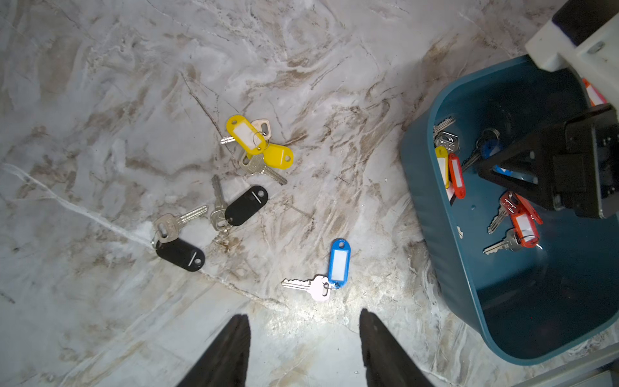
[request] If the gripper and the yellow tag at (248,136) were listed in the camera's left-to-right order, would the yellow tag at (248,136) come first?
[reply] yes
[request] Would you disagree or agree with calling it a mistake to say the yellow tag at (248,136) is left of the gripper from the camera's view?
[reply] disagree
